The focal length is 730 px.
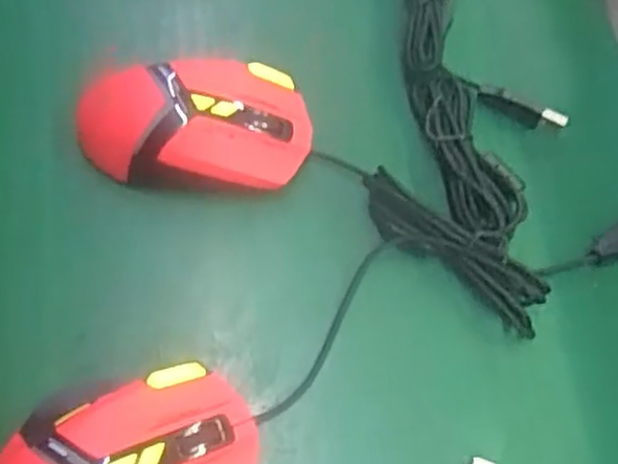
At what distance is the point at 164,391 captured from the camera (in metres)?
0.315

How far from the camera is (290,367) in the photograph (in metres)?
0.355

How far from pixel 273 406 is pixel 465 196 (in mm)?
141

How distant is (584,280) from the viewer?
391 millimetres

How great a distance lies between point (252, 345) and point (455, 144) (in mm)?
149

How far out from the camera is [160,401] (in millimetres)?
313

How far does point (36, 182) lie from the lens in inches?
14.80

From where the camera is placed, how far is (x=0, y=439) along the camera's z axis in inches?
12.80

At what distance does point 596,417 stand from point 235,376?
0.182 meters

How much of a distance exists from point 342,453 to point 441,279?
9.8cm

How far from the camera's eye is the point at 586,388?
38.8 centimetres

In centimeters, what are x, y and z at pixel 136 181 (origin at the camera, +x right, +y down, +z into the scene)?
(-9.3, -2.7, 37.8)

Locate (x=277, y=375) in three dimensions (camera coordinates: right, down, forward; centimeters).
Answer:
(-1.7, 6.8, 35.3)

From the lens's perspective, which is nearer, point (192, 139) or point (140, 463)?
point (140, 463)

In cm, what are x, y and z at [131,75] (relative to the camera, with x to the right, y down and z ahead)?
(-9.4, -8.1, 36.9)

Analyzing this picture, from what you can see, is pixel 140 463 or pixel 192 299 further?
pixel 192 299

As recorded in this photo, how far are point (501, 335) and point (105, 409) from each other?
0.627 feet

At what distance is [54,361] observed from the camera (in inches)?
13.48

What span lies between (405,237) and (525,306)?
64 millimetres

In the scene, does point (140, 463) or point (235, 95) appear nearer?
point (140, 463)

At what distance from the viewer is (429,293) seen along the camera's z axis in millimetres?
375
